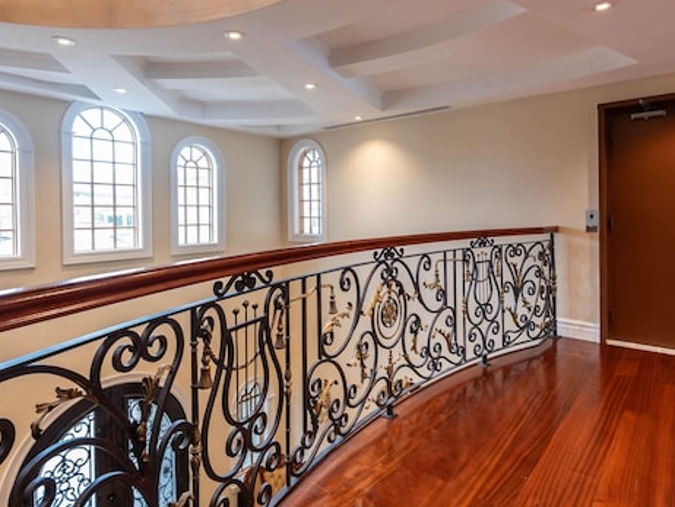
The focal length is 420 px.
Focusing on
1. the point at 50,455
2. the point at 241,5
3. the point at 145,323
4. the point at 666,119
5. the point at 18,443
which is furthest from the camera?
the point at 18,443

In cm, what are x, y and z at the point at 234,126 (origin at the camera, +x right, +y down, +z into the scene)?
(-139, -174, 566)

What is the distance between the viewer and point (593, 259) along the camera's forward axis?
3730 mm

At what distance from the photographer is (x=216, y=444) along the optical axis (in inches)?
215

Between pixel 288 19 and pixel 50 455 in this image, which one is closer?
pixel 50 455

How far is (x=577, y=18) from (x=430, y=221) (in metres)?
2.86

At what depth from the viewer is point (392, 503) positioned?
1.76m

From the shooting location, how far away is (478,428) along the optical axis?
2.26m

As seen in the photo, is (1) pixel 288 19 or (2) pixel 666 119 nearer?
(1) pixel 288 19

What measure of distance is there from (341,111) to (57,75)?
8.70 ft

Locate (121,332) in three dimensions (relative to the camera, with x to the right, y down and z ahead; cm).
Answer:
(-52, 19, 107)

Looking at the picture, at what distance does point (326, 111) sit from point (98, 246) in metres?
2.97

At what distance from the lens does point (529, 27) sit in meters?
2.84

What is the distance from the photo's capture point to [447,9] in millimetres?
2642

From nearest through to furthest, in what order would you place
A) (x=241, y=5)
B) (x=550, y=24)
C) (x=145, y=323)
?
1. (x=145, y=323)
2. (x=241, y=5)
3. (x=550, y=24)

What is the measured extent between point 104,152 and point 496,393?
15.3 feet

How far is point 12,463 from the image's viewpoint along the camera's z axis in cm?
383

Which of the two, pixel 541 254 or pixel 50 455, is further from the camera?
pixel 541 254

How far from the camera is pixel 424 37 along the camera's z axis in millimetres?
2940

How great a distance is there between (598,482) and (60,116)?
5.29 metres

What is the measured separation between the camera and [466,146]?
453 cm

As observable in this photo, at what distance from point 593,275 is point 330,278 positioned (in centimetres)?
330

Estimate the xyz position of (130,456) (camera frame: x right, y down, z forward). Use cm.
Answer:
(-57, 56, 125)
